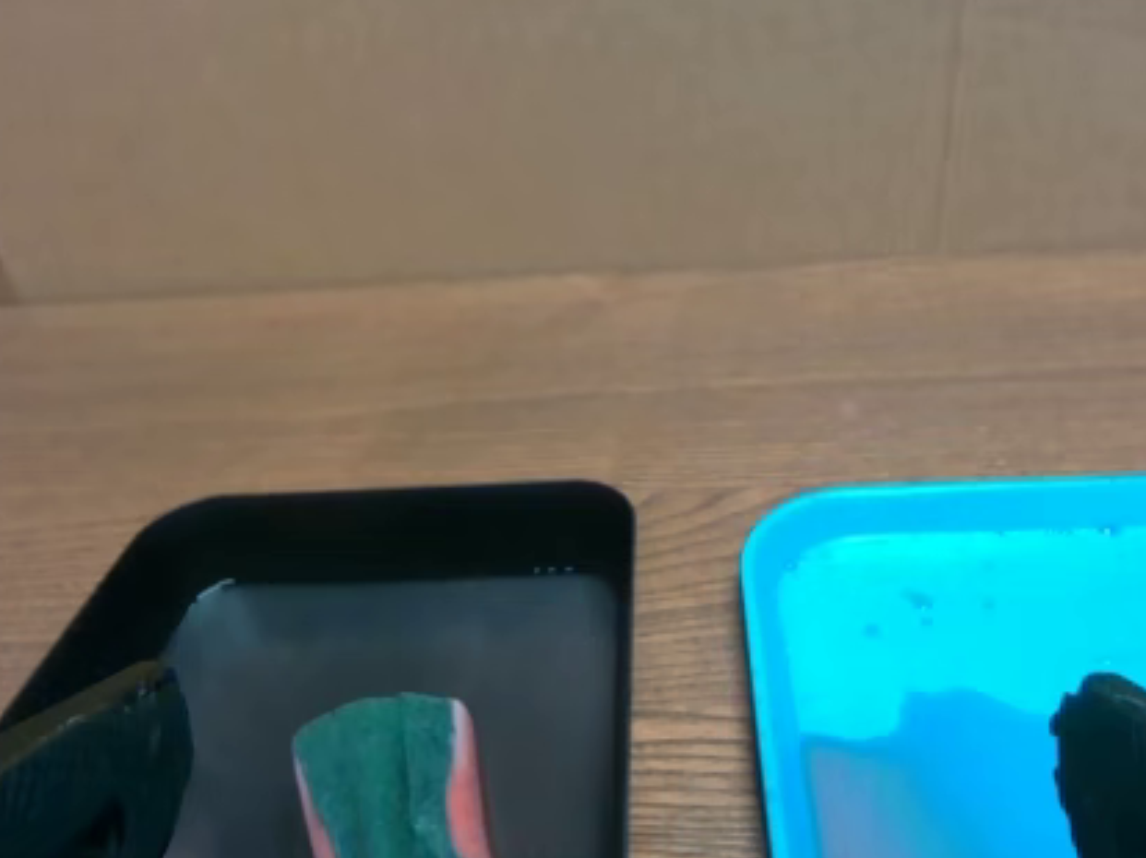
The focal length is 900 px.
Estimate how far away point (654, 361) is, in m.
0.51
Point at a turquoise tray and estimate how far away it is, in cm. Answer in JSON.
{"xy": [1122, 585], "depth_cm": 32.8}
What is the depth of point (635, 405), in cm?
46.7
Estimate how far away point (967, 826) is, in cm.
25.3
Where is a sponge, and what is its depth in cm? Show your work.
Position in the image: (397, 781)
Endpoints: (302, 815), (477, 786)
Apparent span = √((477 − 302)² + (815 − 786)²) = 177 px
Real span ≈ 4.8 cm
Distance = focal length × real span ÷ apparent span = 900 × 4.8 ÷ 177 = 24.4 cm
